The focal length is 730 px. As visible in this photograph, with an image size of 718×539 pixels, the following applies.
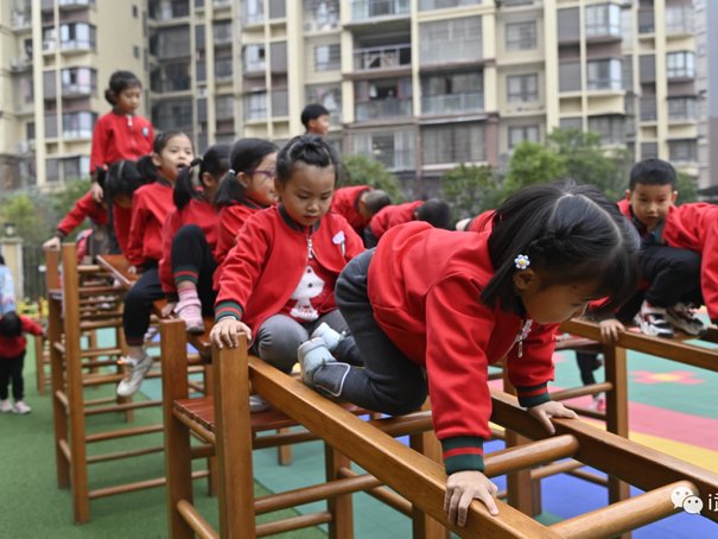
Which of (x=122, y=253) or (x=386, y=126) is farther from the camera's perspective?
(x=386, y=126)

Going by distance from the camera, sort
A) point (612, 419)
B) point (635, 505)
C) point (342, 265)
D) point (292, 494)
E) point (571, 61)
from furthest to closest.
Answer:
point (571, 61) → point (612, 419) → point (342, 265) → point (292, 494) → point (635, 505)

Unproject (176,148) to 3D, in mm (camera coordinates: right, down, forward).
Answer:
(-942, -621, 3757)

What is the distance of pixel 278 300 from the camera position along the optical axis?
7.51 feet

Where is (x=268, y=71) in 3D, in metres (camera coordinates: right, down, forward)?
(-3.18, -6.97, 25.64)

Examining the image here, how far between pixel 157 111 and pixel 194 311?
28.2 m

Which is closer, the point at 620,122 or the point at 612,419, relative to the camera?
the point at 612,419

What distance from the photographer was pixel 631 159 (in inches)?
827

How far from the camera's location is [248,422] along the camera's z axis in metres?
1.80

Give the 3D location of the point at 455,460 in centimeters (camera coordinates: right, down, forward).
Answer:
(16, 33, 124)

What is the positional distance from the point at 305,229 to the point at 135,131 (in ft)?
10.1

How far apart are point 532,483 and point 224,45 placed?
27.2m

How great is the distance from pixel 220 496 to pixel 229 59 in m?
27.9

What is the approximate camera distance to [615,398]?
2992 millimetres

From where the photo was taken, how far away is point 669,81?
23.9 metres

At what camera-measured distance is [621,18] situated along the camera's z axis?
23155mm

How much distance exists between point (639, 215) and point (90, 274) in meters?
3.19

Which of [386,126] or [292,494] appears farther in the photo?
[386,126]

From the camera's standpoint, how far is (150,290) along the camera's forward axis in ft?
10.9

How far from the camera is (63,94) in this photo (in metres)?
25.0

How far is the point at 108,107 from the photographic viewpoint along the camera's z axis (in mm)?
26819

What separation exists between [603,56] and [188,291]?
22.5m

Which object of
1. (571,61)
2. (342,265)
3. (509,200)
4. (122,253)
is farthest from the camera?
(571,61)
